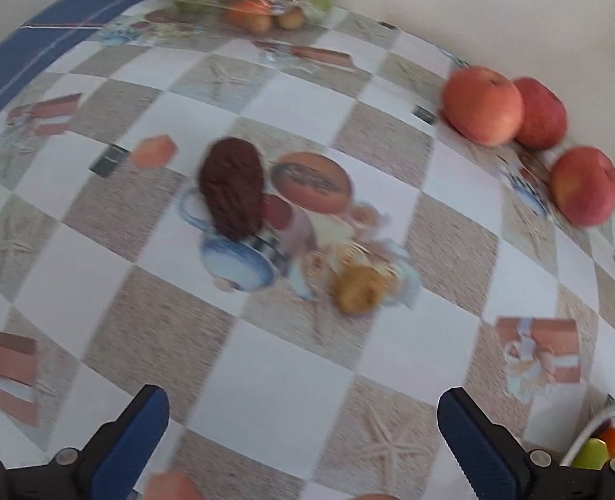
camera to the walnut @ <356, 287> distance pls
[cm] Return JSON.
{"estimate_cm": 15.3}
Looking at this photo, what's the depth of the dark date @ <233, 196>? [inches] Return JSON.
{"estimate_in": 6.2}
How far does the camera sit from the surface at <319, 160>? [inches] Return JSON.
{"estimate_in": 8.0}
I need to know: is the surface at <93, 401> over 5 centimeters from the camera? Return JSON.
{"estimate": true}
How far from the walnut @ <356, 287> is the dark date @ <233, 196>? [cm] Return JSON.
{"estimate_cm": 7.5}
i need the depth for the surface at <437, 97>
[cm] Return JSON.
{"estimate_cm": 26.9}
